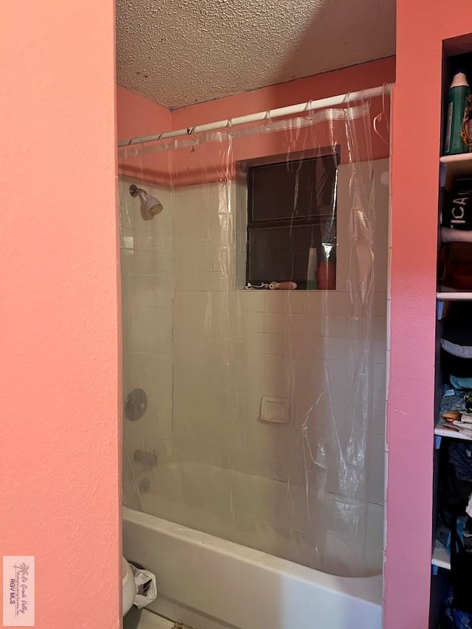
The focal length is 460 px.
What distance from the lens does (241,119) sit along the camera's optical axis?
1.79 m

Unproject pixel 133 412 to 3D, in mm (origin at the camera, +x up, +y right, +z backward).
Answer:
(-493, -514, -2293)

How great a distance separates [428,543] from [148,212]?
1828 mm

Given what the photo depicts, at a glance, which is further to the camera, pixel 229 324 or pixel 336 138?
pixel 229 324

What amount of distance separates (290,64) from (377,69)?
381 millimetres

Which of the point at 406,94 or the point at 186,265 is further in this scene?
the point at 186,265

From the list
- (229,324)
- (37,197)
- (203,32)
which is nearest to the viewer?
(37,197)

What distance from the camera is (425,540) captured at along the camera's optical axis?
4.25 ft

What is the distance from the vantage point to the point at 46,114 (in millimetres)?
516

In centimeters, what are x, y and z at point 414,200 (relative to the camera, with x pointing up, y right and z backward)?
(32, 50, -127)

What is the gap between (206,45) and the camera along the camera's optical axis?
73.9 inches

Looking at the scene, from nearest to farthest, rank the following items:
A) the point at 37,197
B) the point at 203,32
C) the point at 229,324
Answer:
1. the point at 37,197
2. the point at 203,32
3. the point at 229,324

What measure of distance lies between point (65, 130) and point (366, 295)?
1395 millimetres

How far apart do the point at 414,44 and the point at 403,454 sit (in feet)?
3.75

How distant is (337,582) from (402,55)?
5.32 ft

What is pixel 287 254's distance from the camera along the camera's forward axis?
2.18m

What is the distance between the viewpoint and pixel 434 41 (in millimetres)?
1219

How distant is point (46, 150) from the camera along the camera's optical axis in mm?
518

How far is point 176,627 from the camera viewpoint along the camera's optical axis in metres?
1.83

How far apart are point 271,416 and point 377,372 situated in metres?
0.55

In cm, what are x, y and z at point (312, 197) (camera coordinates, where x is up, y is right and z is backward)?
(51, 34, -202)

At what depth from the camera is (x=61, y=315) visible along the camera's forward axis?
0.55 m
